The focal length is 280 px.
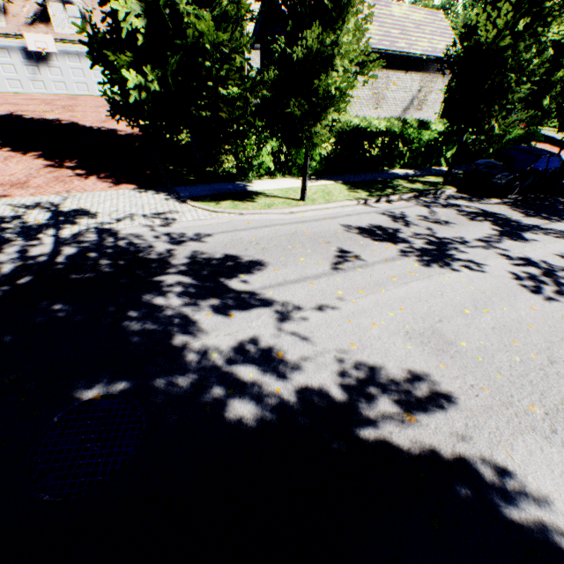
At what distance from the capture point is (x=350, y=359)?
4352 mm

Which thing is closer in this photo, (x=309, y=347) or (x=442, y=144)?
(x=309, y=347)

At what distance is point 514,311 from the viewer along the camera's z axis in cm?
553

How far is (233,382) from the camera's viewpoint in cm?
392

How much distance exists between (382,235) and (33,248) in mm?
8677

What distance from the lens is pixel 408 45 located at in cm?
1491

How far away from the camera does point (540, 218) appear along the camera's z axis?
32.3ft

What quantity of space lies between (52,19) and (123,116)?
20038 mm

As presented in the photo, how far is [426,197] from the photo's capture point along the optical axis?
1113cm

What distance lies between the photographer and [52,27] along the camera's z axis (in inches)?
827

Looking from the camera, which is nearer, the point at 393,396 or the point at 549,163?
the point at 393,396

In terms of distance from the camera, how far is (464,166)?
15586 millimetres

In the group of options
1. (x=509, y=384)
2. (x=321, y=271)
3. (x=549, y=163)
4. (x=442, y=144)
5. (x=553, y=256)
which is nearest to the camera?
(x=509, y=384)

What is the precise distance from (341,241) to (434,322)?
3277mm

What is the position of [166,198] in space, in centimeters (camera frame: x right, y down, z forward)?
(-382, -275, 930)

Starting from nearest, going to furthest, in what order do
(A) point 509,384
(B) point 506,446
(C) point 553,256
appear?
(B) point 506,446
(A) point 509,384
(C) point 553,256

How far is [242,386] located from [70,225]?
268 inches

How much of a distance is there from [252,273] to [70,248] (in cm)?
429

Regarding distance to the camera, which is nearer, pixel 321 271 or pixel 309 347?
pixel 309 347

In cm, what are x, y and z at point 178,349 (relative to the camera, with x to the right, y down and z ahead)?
(-159, 103, 432)

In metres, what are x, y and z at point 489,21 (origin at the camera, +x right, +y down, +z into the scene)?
(6.68, -8.38, 9.08)

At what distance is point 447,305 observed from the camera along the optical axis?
18.3 feet

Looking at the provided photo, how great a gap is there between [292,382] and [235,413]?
34.5 inches
